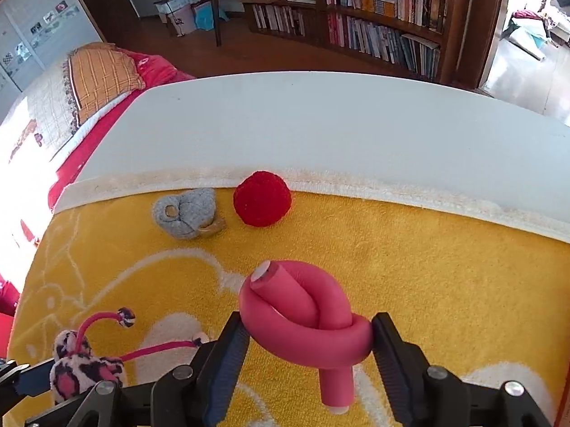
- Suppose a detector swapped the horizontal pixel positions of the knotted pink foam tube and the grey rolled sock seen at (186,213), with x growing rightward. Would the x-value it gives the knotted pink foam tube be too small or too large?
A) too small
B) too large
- A)
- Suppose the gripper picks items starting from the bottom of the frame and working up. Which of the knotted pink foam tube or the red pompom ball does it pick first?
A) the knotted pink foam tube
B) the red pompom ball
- A)
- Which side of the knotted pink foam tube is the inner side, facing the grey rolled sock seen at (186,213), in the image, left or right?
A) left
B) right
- A)
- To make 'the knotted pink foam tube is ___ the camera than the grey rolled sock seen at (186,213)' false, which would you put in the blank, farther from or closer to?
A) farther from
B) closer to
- A)
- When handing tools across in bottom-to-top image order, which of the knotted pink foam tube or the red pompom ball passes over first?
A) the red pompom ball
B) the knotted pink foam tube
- B)
